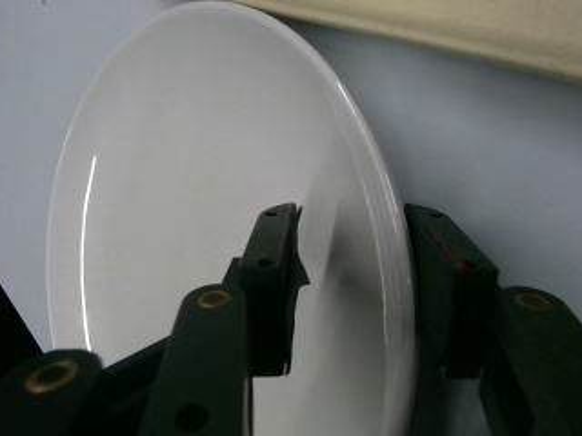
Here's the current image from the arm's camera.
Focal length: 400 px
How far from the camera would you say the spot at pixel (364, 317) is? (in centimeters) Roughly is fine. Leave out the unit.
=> 10
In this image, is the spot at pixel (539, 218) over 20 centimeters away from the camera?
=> No.
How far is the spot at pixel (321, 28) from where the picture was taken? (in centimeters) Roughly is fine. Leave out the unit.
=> 11
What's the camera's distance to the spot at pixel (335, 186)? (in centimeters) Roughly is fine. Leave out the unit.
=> 10
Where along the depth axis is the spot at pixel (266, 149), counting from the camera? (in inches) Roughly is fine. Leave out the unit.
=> 5
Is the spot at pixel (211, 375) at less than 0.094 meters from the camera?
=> Yes.
